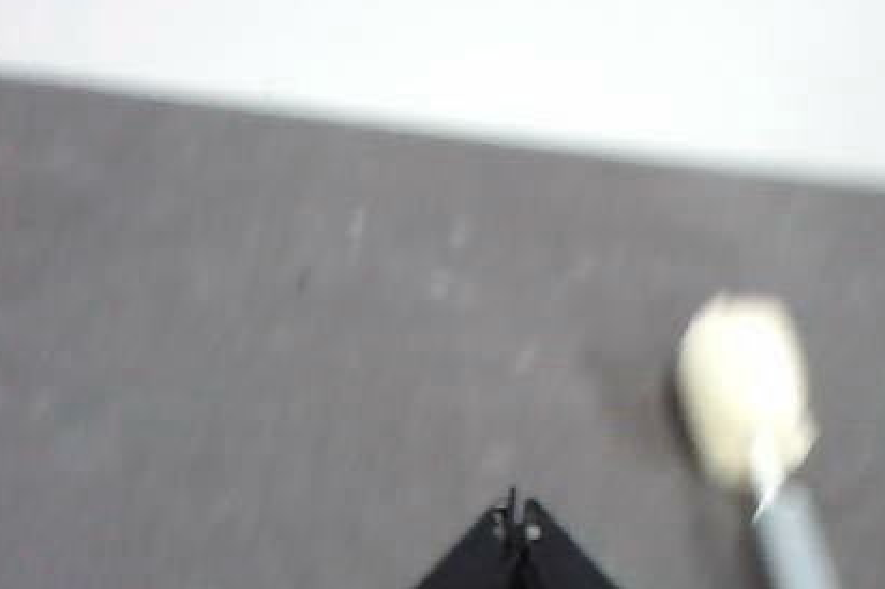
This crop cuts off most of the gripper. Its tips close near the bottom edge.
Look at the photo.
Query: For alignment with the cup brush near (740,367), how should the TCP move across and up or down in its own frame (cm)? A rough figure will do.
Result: 10 centimeters right, 9 centimeters down.
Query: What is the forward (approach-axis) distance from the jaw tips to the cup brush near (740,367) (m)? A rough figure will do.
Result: Roughly 0.29 meters.
